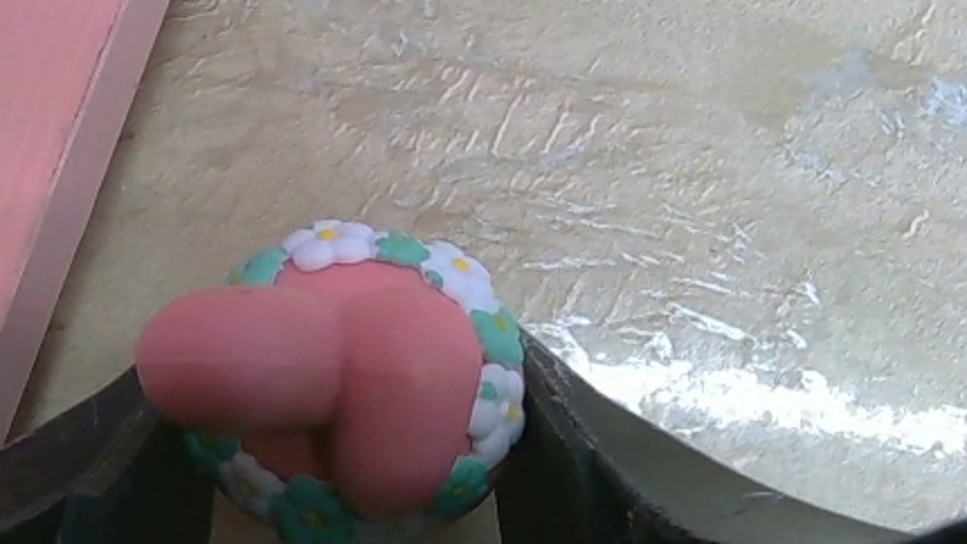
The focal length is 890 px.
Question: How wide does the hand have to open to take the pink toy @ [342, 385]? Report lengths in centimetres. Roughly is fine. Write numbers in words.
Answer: four centimetres

